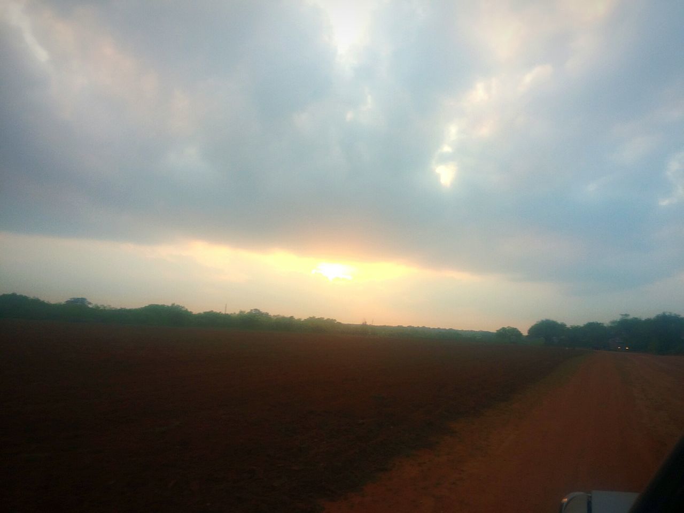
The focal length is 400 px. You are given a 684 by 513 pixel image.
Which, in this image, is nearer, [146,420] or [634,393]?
[146,420]

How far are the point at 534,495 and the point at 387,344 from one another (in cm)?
3976

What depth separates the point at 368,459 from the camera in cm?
734

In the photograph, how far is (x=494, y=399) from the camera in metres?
14.0

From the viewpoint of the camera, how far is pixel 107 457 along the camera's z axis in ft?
22.1

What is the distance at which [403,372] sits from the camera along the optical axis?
20.1 metres

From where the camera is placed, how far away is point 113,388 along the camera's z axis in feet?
39.7

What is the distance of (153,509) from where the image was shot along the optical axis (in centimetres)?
512

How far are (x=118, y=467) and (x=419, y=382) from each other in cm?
1279

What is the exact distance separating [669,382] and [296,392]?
2118 centimetres

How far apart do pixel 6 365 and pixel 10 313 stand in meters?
43.1

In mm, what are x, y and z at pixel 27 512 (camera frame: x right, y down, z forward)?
(-3821, 3107, 4820)

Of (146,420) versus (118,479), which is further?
(146,420)

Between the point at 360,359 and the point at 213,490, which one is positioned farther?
the point at 360,359

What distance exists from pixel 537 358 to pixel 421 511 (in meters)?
37.6

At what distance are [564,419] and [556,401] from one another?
3495mm

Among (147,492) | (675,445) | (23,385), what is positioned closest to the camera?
(675,445)

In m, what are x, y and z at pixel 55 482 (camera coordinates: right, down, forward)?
(-4.09, 3.23, 5.68)

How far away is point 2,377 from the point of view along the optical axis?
12.8 meters

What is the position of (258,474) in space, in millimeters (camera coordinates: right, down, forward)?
(-1348, 3531, 6434)

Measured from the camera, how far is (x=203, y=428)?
8.69m

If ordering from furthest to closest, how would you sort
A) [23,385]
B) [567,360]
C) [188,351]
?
1. [567,360]
2. [188,351]
3. [23,385]

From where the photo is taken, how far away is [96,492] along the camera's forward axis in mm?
5461
